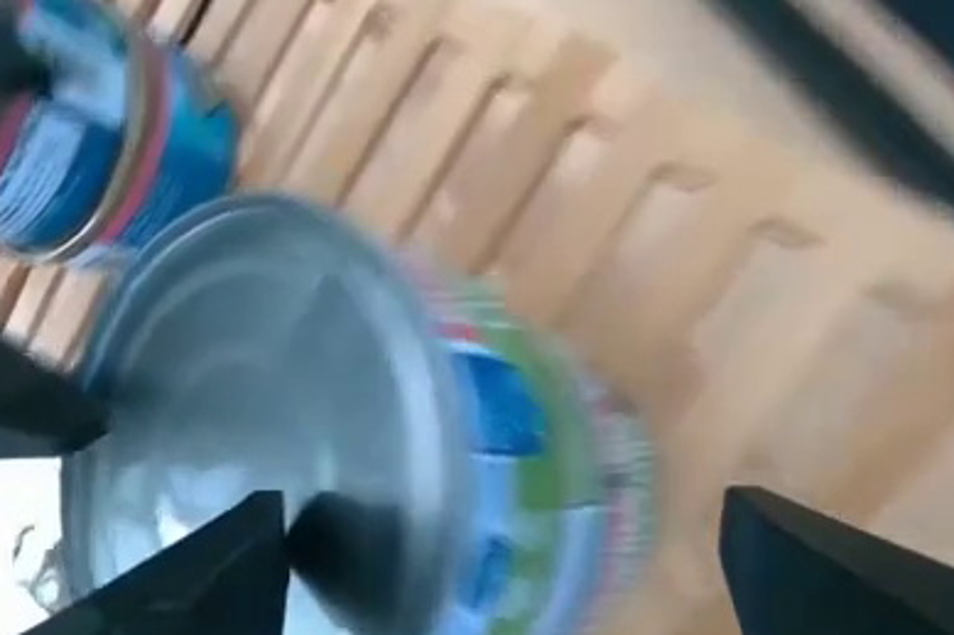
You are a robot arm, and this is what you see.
Q1. On a centred gripper, which side is a bumper pad against the silver lid least needed, left or right?
A1. Right

Q2. Suppose two grippers wait at opposite side edges of the image. Which one, right or left, has the shorter reach to the silver lid?
A2. Left

